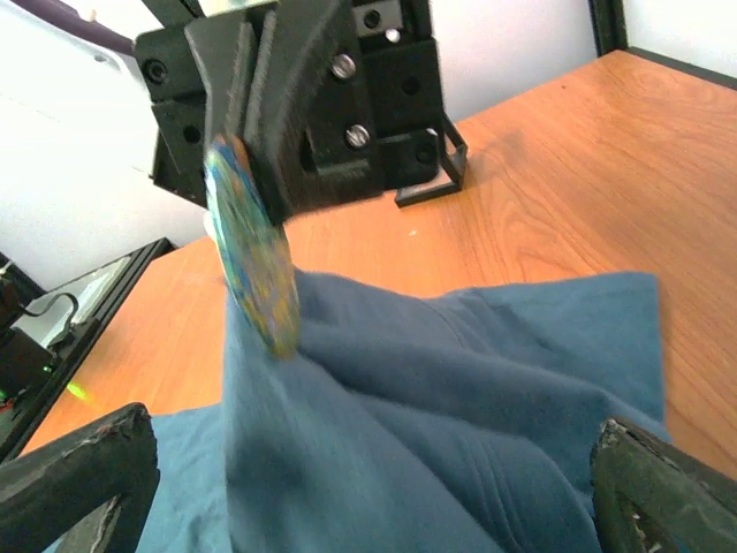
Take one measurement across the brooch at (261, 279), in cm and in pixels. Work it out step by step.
Real size ≈ 4.1 cm
Edge pixels: (217, 142), (287, 357)
Size in the image = √((287 - 217)² + (357 - 142)²) = 226 px
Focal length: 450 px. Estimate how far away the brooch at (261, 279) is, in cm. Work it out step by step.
Depth = focal length · real size / size in the image = 450 · 4.1 / 226 = 8.2 cm
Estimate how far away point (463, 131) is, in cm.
54.5
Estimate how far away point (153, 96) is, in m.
0.148
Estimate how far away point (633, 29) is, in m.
0.540
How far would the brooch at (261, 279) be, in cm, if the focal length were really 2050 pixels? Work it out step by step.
Depth = focal length · real size / size in the image = 2050 · 4.1 / 226 = 37.2 cm
